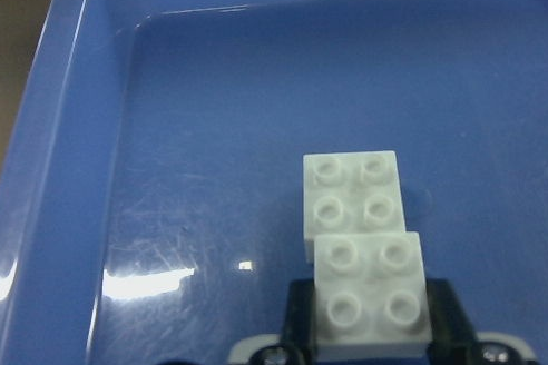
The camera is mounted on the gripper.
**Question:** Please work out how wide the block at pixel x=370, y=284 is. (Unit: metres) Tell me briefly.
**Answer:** Best guess: 0.030 m.

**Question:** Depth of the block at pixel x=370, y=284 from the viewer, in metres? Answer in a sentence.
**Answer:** The depth is 0.147 m.

